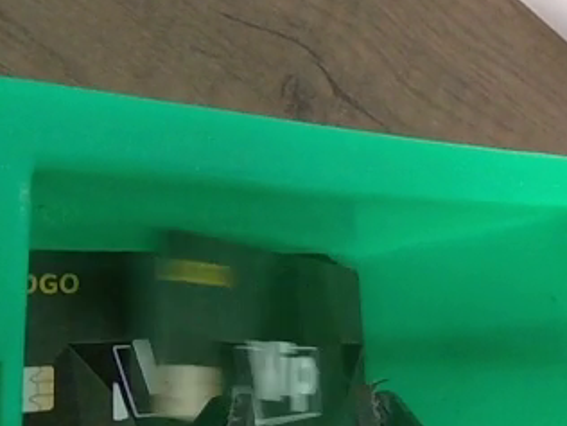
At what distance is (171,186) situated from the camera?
9.5 cm

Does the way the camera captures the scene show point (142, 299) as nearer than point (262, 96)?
Yes

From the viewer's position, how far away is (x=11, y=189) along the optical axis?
7.9cm

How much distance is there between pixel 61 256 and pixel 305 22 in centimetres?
10.8

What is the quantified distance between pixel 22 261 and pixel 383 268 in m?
0.109

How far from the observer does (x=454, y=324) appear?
158 mm

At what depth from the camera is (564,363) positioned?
135 mm

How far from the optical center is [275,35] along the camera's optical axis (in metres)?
0.200

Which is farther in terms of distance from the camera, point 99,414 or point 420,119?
point 420,119

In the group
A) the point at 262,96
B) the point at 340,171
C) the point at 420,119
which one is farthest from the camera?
the point at 420,119

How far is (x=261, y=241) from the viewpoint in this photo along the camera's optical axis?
14.3 centimetres

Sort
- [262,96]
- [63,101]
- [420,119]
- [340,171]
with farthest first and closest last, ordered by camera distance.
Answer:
[420,119] > [262,96] > [340,171] > [63,101]

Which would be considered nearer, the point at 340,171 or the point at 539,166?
the point at 340,171

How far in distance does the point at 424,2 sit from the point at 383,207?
137 millimetres

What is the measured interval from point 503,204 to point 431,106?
108 mm

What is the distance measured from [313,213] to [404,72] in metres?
0.117

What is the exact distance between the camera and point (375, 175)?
109 millimetres

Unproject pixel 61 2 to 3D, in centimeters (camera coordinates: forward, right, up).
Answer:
(16.9, -5.4, 5.1)

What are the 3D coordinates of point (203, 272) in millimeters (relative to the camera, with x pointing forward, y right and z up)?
(141, -16, -12)

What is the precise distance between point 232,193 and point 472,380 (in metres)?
0.082

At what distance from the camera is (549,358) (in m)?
0.138

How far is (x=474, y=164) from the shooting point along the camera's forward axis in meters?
0.121

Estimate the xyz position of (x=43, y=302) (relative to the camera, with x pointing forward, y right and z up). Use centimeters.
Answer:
(13.5, -4.5, -1.7)
